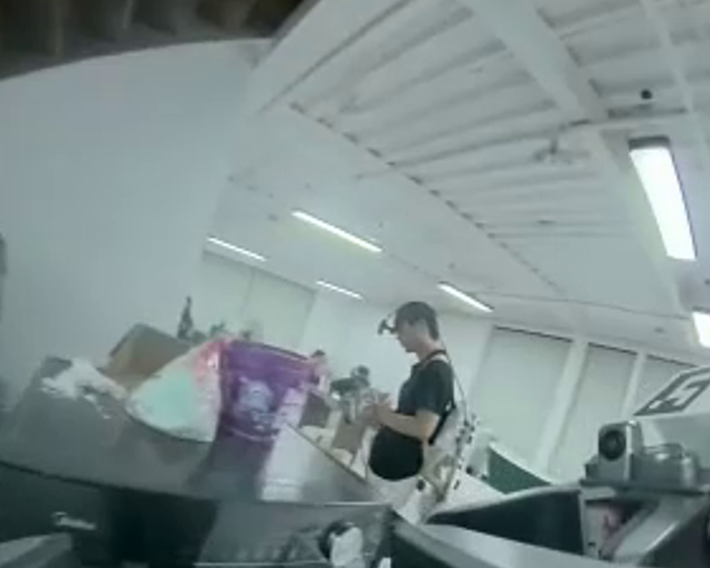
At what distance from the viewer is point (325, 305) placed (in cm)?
583.0

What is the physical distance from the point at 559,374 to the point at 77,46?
6.428m

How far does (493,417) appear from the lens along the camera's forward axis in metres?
5.876

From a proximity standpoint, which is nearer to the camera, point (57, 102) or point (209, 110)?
point (57, 102)

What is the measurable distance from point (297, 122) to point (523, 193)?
179.0cm

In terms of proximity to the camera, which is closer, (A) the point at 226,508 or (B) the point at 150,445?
(A) the point at 226,508

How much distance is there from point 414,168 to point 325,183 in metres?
0.990

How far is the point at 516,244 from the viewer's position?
3.981 meters

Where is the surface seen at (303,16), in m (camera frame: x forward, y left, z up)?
(1.574, 0.162, 1.187)

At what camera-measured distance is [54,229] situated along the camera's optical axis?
4.108 feet

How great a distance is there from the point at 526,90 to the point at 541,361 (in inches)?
186.11

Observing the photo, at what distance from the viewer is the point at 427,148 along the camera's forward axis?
9.394 feet

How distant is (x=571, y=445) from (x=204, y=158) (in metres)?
5.897

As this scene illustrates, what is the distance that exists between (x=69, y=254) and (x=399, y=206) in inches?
122.59

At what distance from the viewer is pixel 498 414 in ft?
19.200

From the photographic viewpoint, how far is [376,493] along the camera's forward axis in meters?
0.592

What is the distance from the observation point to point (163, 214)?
158.6 centimetres

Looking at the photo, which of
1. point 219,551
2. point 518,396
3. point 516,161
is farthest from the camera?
point 518,396

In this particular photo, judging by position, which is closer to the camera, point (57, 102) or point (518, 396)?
point (57, 102)

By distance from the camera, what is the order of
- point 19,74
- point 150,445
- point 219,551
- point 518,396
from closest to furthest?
1. point 219,551
2. point 150,445
3. point 19,74
4. point 518,396

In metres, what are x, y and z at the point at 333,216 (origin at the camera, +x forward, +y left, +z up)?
(4.594, 0.237, 0.792)

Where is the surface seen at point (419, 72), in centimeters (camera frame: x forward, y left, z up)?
(211.6, -39.6, 116.4)

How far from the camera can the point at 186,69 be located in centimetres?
161.1
